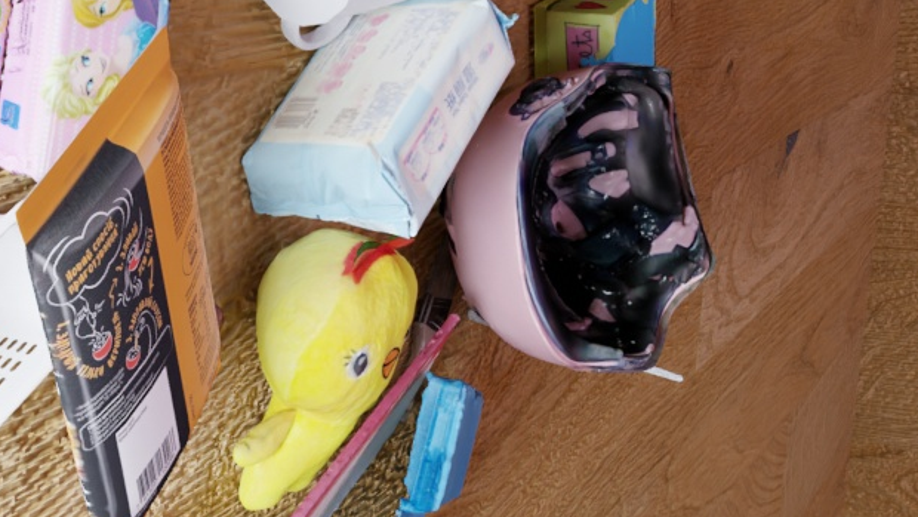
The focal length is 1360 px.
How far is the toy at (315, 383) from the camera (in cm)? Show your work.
Edges: (317, 229), (273, 507)
Actual span parallel to the image plane ≈ 17.6 cm
Span in pixels = sqrt((317 - 273)^2 + (507 - 229)^2) = 281 px
Depth = focal length * actual span / span in pixels = 1360 * 17.6 / 281 = 85.2 cm
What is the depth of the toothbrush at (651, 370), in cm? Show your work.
Edges: (467, 313), (684, 380)
Actual span parallel to the image plane ≈ 18.1 cm
Span in pixels = sqrt((684 - 467)^2 + (380 - 313)^2) = 227 px
Depth = focal length * actual span / span in pixels = 1360 * 18.1 / 227 = 108.4 cm
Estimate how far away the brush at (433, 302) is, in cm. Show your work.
Edges: (441, 231), (424, 351)
Actual span parallel to the image plane ≈ 9.3 cm
Span in pixels = sqrt((441 - 424)^2 + (351 - 231)^2) = 121 px
Depth = focal length * actual span / span in pixels = 1360 * 9.3 / 121 = 104.5 cm
